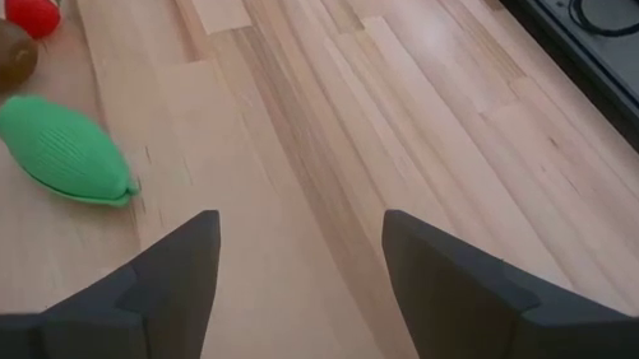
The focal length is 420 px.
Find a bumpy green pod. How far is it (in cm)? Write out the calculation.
Pixel: (63, 149)
Endpoints: (8, 100), (123, 204)
Apparent size = √((123 - 8)² + (204 - 100)²) = 155 px
Real size ≈ 9.3 cm
Depth = focal length × real size / apparent size = 420 × 9.3 / 155 = 25.2 cm
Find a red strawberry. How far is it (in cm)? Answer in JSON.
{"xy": [32, 10], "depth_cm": 30.4}
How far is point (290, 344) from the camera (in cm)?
23.5
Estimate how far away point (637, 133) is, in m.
0.329
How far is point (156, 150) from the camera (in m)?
0.287
